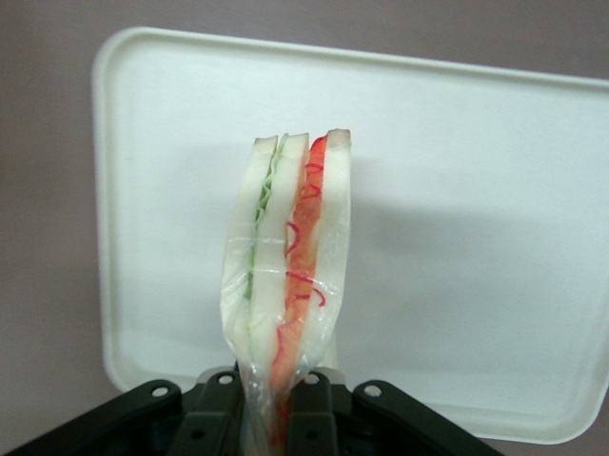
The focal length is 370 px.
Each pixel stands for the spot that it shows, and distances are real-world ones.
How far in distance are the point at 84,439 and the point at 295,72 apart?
0.214 m

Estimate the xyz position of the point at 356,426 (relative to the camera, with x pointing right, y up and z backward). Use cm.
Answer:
(1.4, -5.6, -10.6)

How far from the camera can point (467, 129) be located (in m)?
0.238

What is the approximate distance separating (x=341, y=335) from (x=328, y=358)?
0.153m

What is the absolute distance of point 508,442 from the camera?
30.0 cm

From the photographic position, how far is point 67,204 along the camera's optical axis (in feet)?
0.859

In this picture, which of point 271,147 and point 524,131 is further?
point 524,131

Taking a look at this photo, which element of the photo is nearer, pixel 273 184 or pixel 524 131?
pixel 273 184

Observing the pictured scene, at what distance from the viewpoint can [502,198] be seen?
9.80 inches

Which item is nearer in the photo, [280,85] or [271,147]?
[271,147]

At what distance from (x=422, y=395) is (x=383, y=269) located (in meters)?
0.113

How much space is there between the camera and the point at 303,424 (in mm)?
90

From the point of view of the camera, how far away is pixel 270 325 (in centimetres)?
12.1

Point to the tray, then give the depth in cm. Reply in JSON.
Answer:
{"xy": [457, 190], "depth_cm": 24.8}

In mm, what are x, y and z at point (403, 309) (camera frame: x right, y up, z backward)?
(71, -56, -271)

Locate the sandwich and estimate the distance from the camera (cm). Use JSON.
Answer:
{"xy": [290, 257], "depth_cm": 13.3}

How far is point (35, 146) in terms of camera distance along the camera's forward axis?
0.252 meters

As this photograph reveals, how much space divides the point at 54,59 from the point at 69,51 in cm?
1.2

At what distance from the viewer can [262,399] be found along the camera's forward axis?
11.2 centimetres
